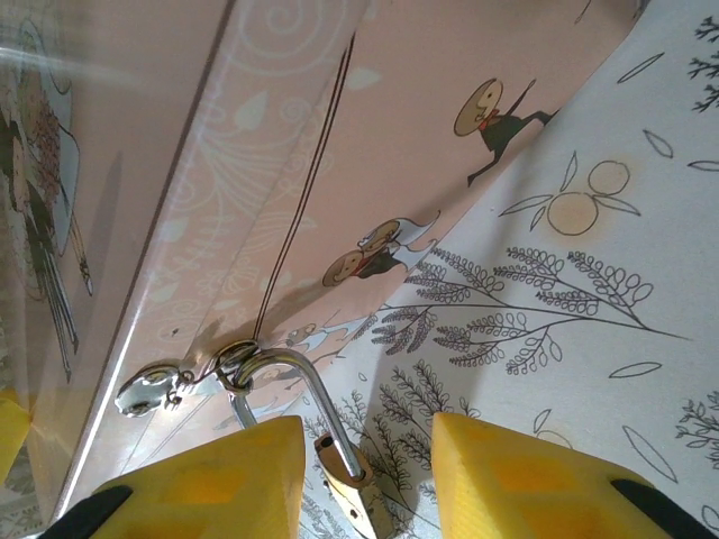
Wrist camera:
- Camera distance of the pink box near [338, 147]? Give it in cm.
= 7.3
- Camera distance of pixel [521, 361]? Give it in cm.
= 11.7
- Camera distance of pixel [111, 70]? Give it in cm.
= 7.5
